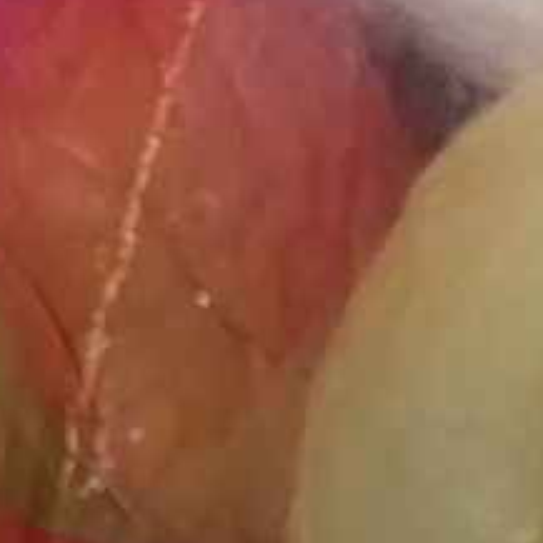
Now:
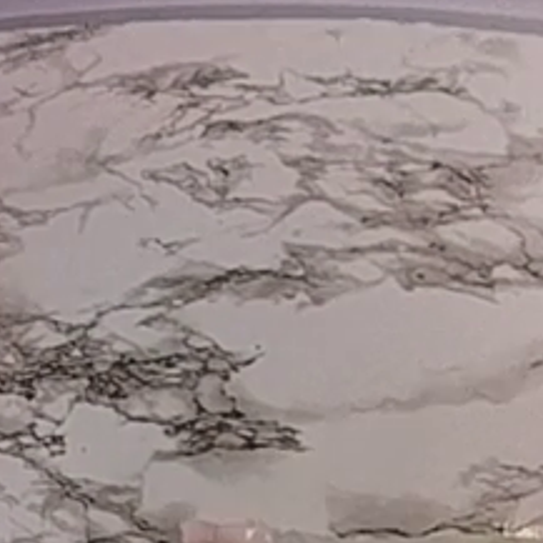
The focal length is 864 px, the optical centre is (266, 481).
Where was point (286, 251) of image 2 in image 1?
out of view
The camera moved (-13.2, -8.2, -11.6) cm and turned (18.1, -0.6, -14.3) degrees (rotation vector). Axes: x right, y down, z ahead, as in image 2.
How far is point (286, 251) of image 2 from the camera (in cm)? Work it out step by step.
In image 1: out of view, so can't triangulate
Depth by eye: about 44.8 cm
